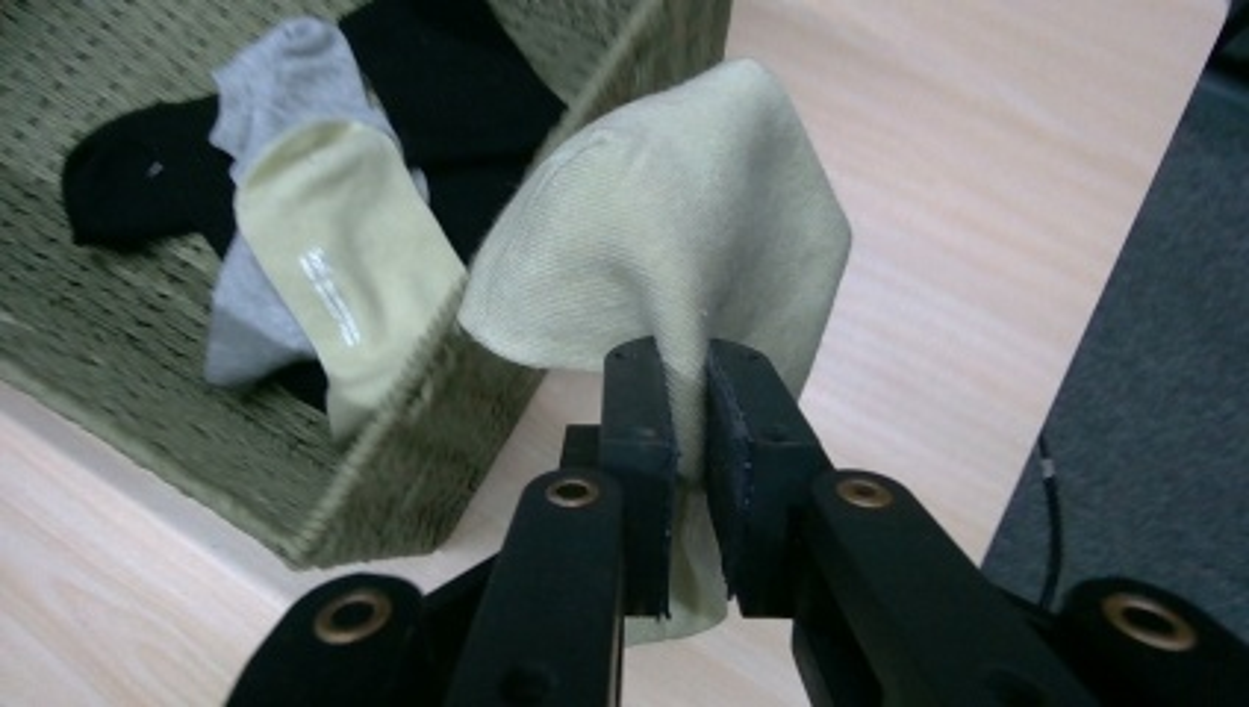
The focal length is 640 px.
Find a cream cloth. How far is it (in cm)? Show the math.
Pixel: (340, 228)
Edge pixels: (284, 300), (440, 228)
Apparent span = √((440 - 284)² + (300 - 228)²) = 172 px
Actual span ≈ 7.2 cm
Depth = focal length × actual span / apparent span = 640 × 7.2 / 172 = 26.8 cm
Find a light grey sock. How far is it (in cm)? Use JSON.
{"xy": [293, 83], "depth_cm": 30.9}
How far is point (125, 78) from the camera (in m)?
0.34
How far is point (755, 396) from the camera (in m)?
0.09
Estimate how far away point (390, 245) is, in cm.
28.6
